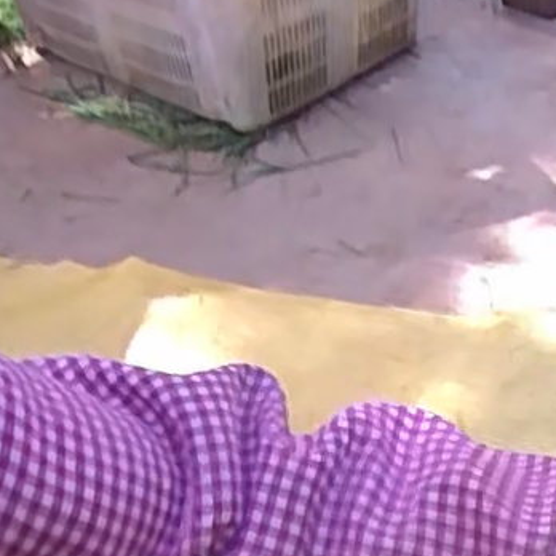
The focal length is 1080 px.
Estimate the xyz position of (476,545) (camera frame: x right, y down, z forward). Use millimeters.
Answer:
(62, 83, 331)

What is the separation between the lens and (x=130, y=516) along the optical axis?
313 millimetres

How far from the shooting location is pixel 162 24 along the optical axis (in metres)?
1.440

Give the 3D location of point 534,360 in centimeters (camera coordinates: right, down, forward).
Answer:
(27.8, 8.9, 115.1)

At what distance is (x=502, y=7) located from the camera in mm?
1765

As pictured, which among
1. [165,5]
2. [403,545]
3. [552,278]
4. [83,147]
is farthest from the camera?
[83,147]

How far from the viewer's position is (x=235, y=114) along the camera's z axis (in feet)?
4.903

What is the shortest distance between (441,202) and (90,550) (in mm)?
1128

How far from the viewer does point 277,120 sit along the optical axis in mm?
1523

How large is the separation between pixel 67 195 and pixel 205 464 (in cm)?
118.7

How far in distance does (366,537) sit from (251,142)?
1.216 metres

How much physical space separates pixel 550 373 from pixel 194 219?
20.49 inches

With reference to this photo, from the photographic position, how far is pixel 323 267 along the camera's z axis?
1318 mm

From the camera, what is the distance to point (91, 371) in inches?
14.23

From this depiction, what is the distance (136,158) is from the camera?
150.4 centimetres

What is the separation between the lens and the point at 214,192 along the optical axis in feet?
4.680

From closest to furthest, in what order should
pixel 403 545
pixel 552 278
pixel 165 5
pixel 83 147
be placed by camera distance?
1. pixel 403 545
2. pixel 552 278
3. pixel 165 5
4. pixel 83 147

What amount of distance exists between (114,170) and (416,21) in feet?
1.672

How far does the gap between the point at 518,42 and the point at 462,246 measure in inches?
21.86

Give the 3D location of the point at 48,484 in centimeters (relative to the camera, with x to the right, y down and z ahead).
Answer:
(-6.1, 5.5, 29.3)

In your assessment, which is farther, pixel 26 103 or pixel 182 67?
pixel 26 103

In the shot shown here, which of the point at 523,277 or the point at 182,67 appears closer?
the point at 523,277

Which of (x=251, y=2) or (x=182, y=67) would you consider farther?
(x=182, y=67)
